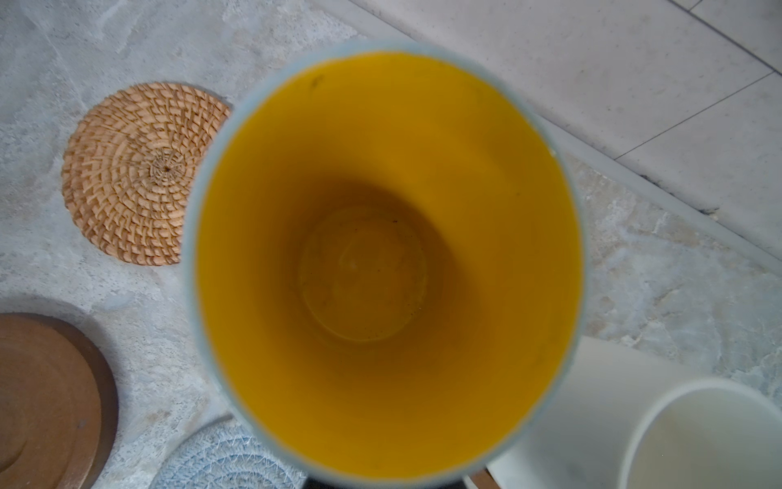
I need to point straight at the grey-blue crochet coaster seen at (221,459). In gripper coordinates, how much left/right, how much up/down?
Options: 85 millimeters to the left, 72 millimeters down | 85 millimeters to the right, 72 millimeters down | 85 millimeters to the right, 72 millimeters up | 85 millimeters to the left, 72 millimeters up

85 millimeters to the left, 72 millimeters down

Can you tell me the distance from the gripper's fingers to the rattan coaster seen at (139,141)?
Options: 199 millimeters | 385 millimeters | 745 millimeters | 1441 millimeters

199 millimeters

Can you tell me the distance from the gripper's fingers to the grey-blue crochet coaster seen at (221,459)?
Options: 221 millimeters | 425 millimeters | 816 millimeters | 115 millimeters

115 millimeters

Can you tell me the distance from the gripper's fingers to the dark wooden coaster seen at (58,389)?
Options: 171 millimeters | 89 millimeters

171 millimeters

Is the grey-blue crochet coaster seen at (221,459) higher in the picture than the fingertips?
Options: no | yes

no

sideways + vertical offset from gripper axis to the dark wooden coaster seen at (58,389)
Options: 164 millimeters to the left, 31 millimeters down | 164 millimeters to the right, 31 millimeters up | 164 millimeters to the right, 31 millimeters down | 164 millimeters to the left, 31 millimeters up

164 millimeters to the left, 31 millimeters down

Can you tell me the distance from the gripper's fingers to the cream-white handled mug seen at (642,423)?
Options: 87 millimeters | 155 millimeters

87 millimeters

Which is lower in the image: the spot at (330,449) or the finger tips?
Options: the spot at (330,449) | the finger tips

the spot at (330,449)

